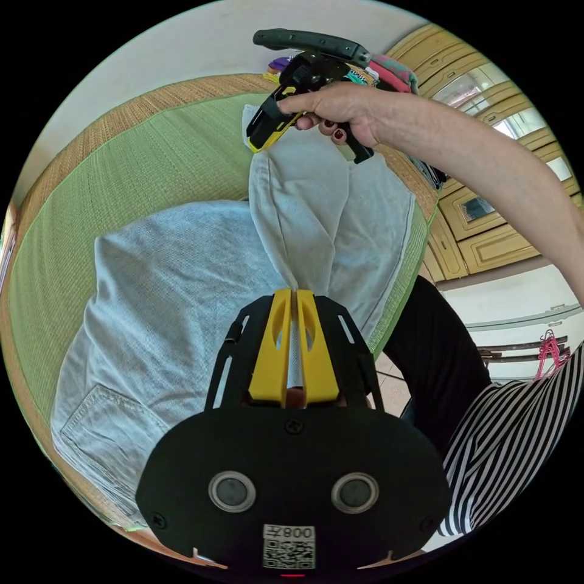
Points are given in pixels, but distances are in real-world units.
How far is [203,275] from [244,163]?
0.149m

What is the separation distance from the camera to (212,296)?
0.132 m

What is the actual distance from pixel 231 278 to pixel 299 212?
0.092 metres

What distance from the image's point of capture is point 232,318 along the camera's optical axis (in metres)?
0.140

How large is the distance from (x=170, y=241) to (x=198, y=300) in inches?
2.42

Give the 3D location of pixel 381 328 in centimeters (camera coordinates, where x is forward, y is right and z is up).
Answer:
(20.7, 11.2, -4.1)

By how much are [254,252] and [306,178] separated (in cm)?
11.0

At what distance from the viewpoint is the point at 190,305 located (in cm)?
12.4

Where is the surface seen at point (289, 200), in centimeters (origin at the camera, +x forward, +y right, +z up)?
(15.3, -0.6, 9.5)

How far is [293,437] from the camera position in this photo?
0.043 metres

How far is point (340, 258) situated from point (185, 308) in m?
0.160

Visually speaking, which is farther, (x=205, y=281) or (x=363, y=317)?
(x=363, y=317)

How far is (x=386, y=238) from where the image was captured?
217 mm

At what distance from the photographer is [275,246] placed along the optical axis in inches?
5.48

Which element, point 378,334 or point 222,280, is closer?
point 222,280

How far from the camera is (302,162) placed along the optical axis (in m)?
0.171

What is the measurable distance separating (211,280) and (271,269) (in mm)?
53

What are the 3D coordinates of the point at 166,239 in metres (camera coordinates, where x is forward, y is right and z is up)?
(0.122, -0.115, 0.051)

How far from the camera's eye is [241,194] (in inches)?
6.02

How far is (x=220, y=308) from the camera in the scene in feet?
0.438
